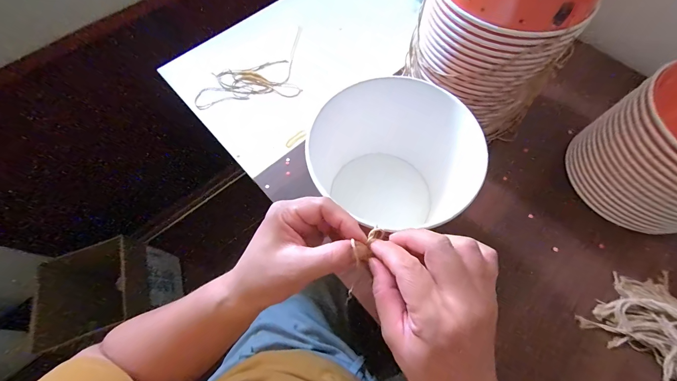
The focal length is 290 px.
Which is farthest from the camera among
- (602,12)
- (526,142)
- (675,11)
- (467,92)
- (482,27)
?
(602,12)

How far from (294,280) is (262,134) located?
0.293 meters

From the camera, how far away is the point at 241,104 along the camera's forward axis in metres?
0.464

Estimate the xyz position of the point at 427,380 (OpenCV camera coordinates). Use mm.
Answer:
(55, 117, 179)

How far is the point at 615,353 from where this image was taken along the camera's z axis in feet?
1.029

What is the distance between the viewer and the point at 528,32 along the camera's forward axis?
10.74 inches

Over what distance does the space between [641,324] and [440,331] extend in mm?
307

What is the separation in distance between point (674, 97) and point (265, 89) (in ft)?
1.614

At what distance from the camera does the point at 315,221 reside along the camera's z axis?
232mm

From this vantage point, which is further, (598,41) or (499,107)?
(598,41)

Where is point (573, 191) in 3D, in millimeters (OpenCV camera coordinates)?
(314, 1, 387)

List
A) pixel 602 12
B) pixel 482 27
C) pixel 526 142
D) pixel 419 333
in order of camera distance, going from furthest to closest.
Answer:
pixel 602 12
pixel 526 142
pixel 482 27
pixel 419 333

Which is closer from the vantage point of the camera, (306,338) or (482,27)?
(482,27)

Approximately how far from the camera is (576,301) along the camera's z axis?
0.334 m

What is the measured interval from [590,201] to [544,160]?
0.247 ft

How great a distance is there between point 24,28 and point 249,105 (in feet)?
2.080

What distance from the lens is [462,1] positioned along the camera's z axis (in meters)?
0.284

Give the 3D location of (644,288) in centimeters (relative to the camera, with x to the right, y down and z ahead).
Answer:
(34.9, 11.2, 33.1)

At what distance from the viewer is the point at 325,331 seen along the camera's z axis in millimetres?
508

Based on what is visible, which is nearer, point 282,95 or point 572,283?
point 572,283

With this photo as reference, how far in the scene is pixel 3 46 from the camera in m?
0.576

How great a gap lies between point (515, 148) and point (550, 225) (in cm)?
11.6

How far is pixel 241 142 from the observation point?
1.452 ft
